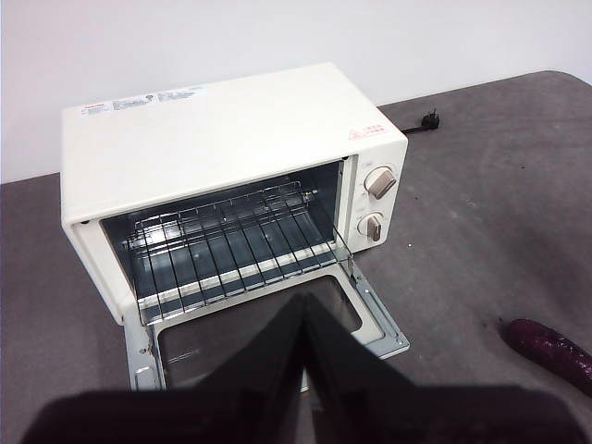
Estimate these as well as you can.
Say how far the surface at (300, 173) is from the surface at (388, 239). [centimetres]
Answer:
Approximately 16.8 centimetres.
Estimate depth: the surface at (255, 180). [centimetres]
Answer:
Approximately 42.5 centimetres.
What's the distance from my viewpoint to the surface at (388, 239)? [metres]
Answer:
Approximately 0.638 metres.
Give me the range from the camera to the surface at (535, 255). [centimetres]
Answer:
Approximately 61.6 centimetres.
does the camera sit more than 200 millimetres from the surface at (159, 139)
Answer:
Yes.
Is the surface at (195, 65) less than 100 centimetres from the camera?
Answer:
Yes.
